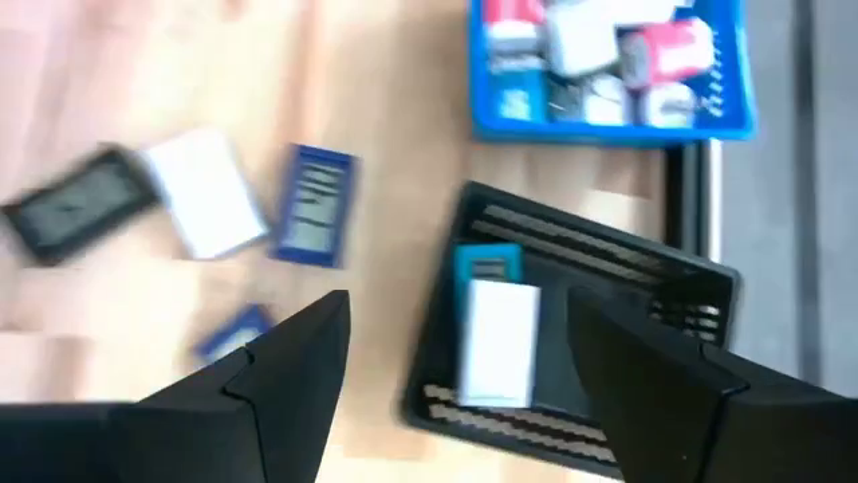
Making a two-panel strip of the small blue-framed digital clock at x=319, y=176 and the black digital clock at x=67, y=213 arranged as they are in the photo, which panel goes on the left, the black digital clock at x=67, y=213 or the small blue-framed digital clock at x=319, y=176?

the black digital clock

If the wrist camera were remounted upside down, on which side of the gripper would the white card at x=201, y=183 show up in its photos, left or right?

right

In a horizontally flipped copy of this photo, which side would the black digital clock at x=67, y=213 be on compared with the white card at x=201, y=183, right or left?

right

